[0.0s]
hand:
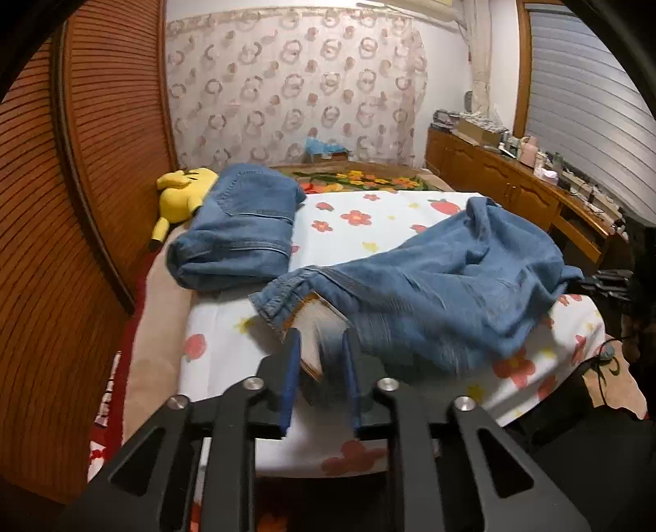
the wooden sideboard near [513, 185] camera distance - 121.9 cm
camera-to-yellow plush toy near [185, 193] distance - 79.9 cm
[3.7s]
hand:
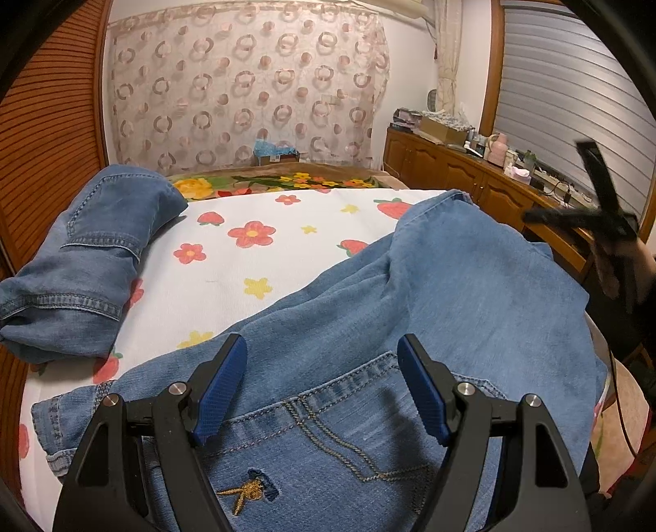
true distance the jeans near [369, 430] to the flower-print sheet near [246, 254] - 19.3 cm
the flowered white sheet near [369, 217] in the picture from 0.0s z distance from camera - 43.4 cm
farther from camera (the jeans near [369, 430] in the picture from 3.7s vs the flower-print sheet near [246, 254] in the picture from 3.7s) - the flower-print sheet
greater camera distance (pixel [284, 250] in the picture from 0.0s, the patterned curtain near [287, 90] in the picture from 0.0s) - the patterned curtain near [287, 90] in the picture from 0.0s
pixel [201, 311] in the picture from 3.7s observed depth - 18.2 cm
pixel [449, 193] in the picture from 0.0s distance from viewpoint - 54.9 cm
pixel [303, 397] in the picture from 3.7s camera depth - 12.2 cm
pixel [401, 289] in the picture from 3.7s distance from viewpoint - 18.5 cm
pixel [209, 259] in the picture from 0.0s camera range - 28.0 cm
